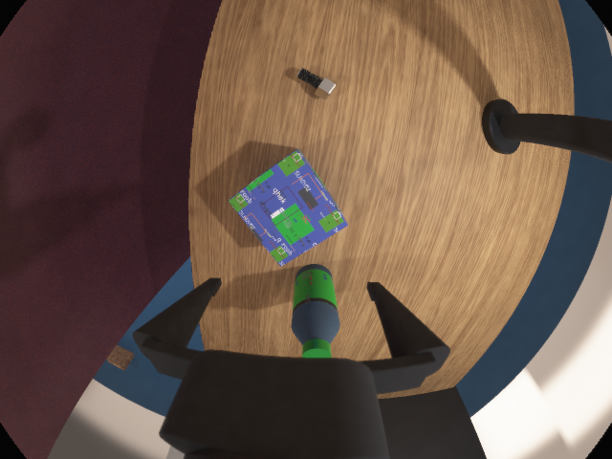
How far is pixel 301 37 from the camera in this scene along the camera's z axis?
21.3cm

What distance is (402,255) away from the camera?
322 millimetres

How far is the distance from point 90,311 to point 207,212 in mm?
510

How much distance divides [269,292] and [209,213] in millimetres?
153

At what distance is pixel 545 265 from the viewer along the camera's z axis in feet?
4.275

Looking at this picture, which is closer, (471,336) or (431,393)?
(471,336)

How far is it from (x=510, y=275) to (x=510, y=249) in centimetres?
7.8

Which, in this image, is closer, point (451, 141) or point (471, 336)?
point (451, 141)

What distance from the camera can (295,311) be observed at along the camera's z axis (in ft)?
0.811

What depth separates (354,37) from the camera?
21.2cm

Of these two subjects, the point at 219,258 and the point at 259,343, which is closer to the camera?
the point at 219,258

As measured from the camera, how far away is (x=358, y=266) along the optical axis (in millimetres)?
329

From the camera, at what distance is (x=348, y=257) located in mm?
323

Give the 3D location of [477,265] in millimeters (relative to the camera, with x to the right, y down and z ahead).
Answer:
(320, 67, 331)

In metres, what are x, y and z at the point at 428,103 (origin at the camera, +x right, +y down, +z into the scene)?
(0.167, -0.171, 0.241)

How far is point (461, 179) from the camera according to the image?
0.277 meters

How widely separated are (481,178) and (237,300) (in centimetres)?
44.9
